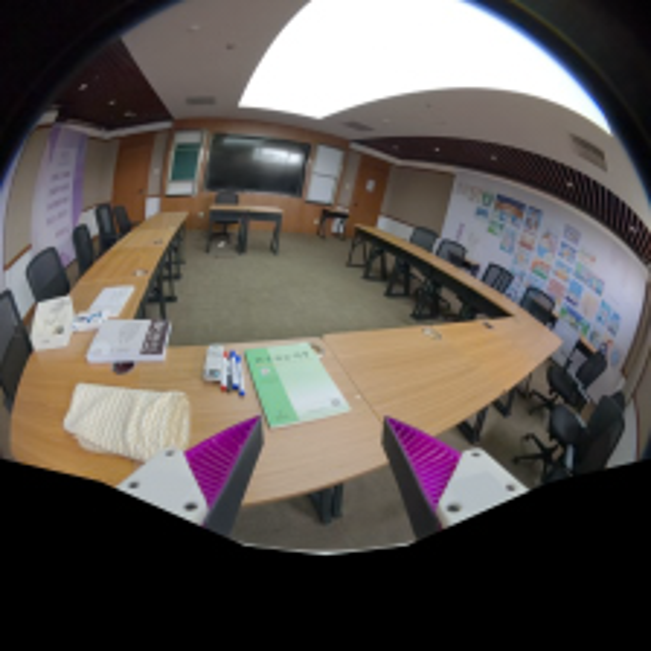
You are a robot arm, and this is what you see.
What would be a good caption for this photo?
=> A gripper's fisheye view of an empty meeting room, with books, markers and a cream knitted cloth on the nearest table.
I'm trying to figure out if pixel <233, 385> or the screen at <257, 164> is closer to the camera. Which?
=> Pixel <233, 385>, it seems.
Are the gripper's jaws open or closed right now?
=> The gripper is open, with a wide gap between its two jaws.
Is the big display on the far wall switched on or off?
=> It looks switched off
